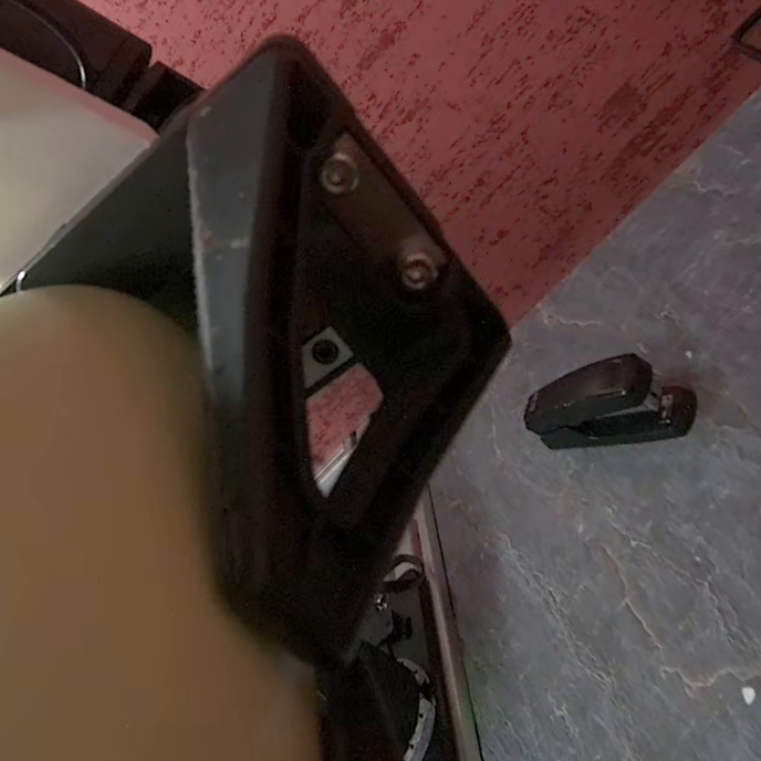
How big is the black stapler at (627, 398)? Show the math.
Actual size ≈ 10.3 cm
Endpoints: (524, 408), (695, 393)
Size in the image = √((695 − 524)² + (408 − 393)²) = 172 px
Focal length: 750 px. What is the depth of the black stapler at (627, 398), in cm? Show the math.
Depth = focal length × actual size / size in the image = 750 × 10.3 / 172 = 44.9 cm
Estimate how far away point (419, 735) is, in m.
0.45
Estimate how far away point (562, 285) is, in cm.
61.6
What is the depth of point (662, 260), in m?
0.53
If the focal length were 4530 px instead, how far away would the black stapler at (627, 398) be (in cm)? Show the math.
Depth = focal length × actual size / size in the image = 4530 × 10.3 / 172 = 271.3 cm
